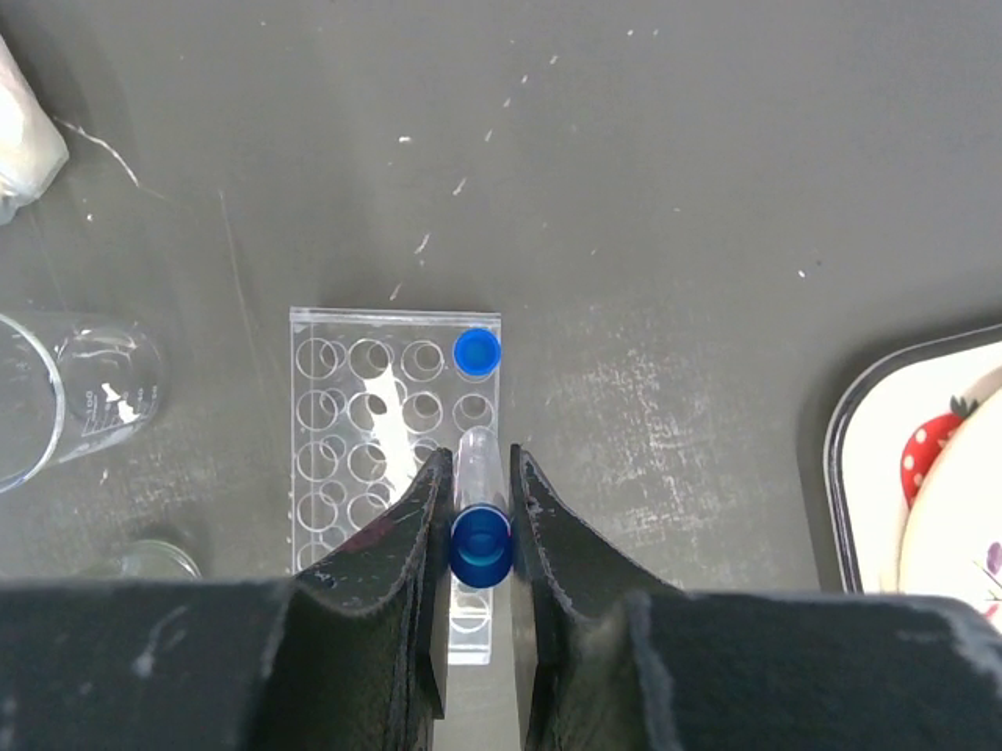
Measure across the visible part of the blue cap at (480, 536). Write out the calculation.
True size ≈ 1.6 cm
Opposite edges: (480, 504), (480, 587)
Size in pixels = 587 − 504 = 83 px
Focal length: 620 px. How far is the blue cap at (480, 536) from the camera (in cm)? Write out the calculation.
Depth = focal length × true size ÷ size in pixels = 620 × 1.6 ÷ 83 = 12.0 cm
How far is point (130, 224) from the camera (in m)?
0.245
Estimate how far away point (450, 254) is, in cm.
25.1
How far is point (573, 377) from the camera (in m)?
0.258
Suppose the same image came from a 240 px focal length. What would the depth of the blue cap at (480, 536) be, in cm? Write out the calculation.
Depth = focal length × true size ÷ size in pixels = 240 × 1.6 ÷ 83 = 4.6 cm
